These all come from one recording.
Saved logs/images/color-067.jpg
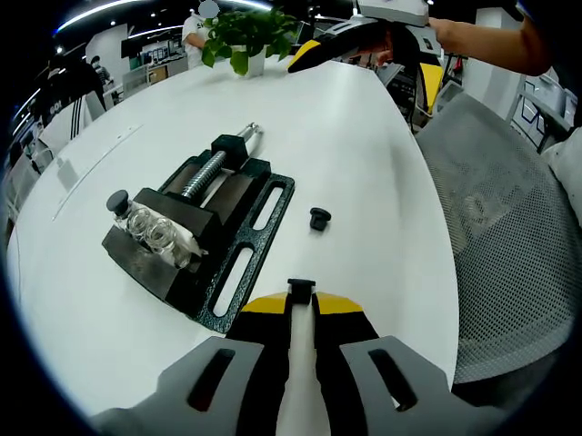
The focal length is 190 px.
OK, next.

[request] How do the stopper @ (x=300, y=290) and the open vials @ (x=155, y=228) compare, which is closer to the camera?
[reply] The open vials
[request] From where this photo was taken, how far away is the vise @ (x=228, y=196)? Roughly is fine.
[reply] 14cm
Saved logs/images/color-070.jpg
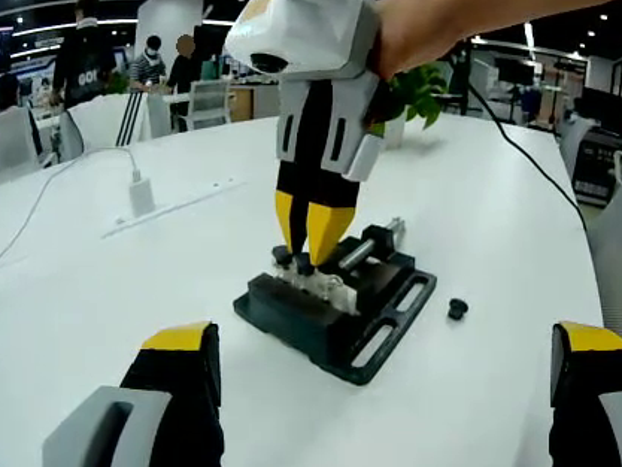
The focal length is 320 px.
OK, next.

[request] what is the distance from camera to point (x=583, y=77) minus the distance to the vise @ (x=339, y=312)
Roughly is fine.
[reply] 367cm
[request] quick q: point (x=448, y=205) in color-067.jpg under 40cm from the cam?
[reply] Yes
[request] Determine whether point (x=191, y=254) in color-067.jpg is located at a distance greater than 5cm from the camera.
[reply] Yes
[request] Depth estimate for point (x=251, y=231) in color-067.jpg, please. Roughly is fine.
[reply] 15cm
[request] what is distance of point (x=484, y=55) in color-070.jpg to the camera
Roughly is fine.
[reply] 470cm
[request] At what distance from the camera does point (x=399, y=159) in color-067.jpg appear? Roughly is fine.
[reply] 26cm
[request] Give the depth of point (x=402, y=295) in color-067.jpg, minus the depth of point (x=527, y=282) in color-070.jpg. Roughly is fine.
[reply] -16cm
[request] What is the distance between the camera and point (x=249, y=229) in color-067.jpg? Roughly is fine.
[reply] 15cm
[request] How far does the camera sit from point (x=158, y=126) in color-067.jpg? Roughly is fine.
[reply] 28cm
